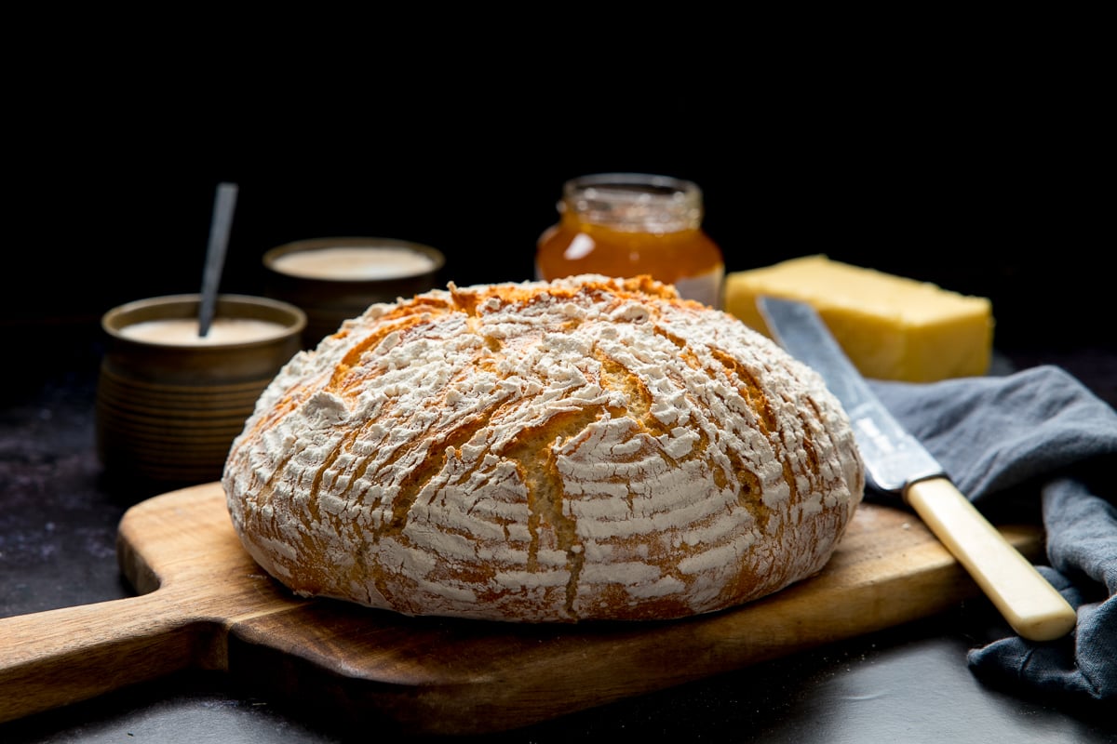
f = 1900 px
Operator: Quick check: how far is the small ceramic jar with cream near (184, 384) from the metal spoon near (216, 253) (m)?
Robot: 0.07
Operator: What's the distance between the golden brown crust near (545, 459) and the glass honey jar near (633, 233) (m)?
Robot: 0.26
Operator: Determine whether the glass honey jar near (633, 233) or the golden brown crust near (545, 459) is closer to the camera.
Robot: golden brown crust
Operator: What's the depth to the spot at (323, 70) (m)?
Robot: 0.98
Operator: Does the camera see the block of butter near (878, 317) from a shorter distance than the small ceramic jar with cream near (184, 384)? True or false?
Robot: False.
Operator: Would you say the spot at (885, 552) is behind the metal spoon near (216, 253), depth-wise, from the camera's view? True or false?
Robot: False.
Operator: quick q: the bread knife near (921, 481) under 0.3m from the cam? True or false?
Robot: False.
Operator: i need the depth for the spot at (202, 460)
Measure in m.
Robot: 0.79
